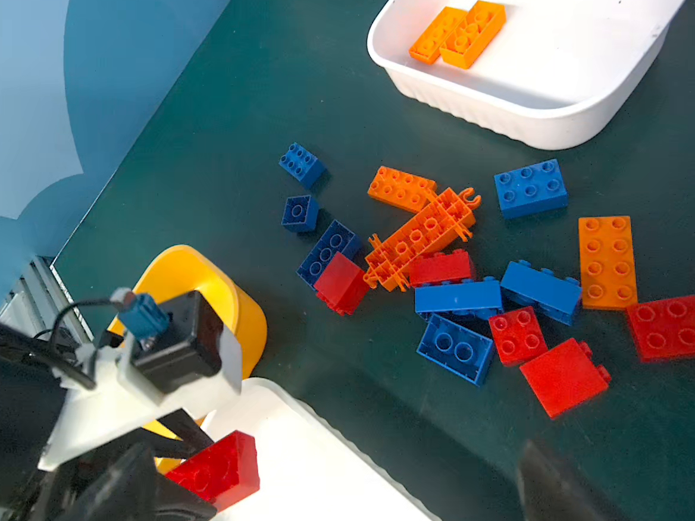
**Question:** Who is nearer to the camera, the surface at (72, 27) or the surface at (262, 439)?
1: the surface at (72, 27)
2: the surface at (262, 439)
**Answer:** 2

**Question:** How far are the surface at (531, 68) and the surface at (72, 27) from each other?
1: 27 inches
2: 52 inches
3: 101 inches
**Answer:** 1

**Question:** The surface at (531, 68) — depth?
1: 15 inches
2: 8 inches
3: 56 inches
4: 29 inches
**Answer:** 1

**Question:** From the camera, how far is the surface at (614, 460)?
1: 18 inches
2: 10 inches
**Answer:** 2

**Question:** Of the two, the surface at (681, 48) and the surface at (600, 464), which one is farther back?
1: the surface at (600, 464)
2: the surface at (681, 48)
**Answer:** 2

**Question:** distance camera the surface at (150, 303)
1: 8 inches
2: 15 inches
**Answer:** 1

